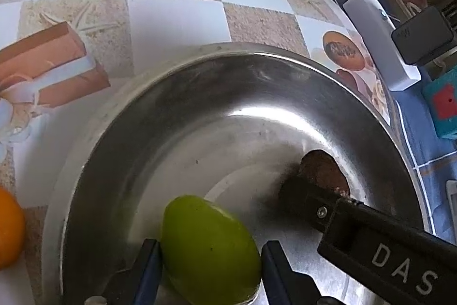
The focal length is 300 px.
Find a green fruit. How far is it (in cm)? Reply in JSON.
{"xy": [212, 264], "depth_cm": 10.4}
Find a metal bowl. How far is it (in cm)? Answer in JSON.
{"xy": [217, 126], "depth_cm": 16.2}
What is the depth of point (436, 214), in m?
0.235
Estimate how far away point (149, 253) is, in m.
0.106
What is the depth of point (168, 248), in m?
0.113
